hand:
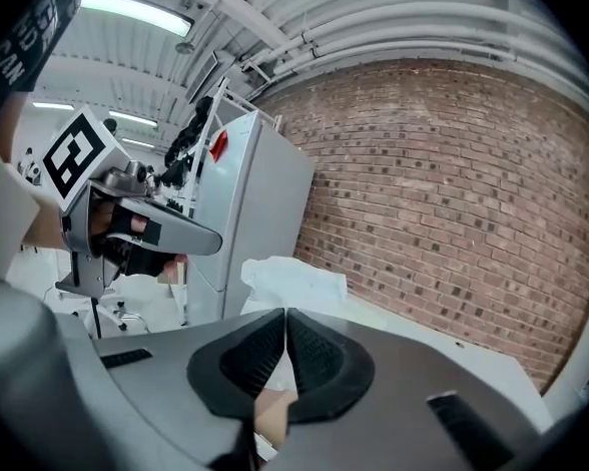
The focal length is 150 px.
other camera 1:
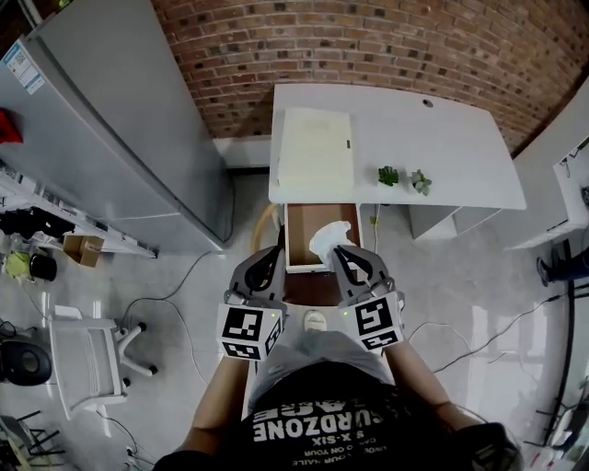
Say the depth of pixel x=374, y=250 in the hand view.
~83.1 cm
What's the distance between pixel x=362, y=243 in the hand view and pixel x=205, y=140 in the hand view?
~129.3 cm
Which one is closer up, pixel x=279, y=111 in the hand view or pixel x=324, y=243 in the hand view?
pixel x=324, y=243 in the hand view
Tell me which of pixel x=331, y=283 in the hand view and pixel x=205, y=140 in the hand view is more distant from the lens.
pixel x=205, y=140 in the hand view
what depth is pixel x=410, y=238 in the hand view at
~71.6 cm
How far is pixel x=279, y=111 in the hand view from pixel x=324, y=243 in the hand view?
~148.9 cm
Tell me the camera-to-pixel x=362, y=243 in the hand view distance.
~87.6 cm
